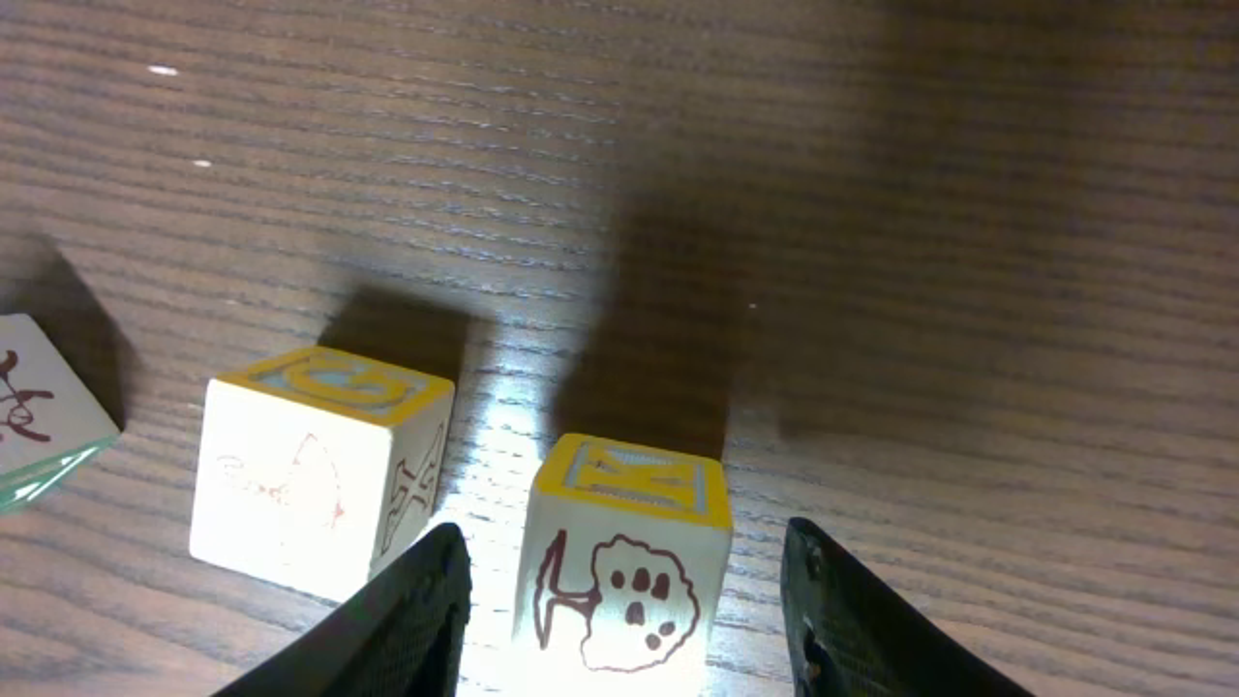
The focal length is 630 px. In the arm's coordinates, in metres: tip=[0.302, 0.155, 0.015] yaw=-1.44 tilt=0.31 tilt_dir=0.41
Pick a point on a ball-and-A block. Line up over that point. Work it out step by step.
Ball-and-A block: at (626, 548)
Spot straight below the gripper: (612, 576)
Offset right in the picture ≈ 0.003 m
Offset up in the picture ≈ 0.007 m
Picture right, in the arm's axes = (cos(yaw), sin(yaw)) = (cos(-1.44), sin(-1.44)) = (0.130, -0.991)
Picture up, in the arm's axes = (-sin(yaw), cos(yaw)) = (0.991, 0.130)
Move = offset right × picture right + offset up × picture up = 0.003 × (0.130, -0.991) + 0.007 × (0.991, 0.130) = (0.007, -0.002) m
Goal = tip + move = (0.302, 0.155) + (0.007, -0.002) = (0.309, 0.153) m
Distance to move = √(0.007² + (-0.002)²) = 0.007 m
Lined up to begin with (within 0.02 m)? 0.007 < 0.02, so yes
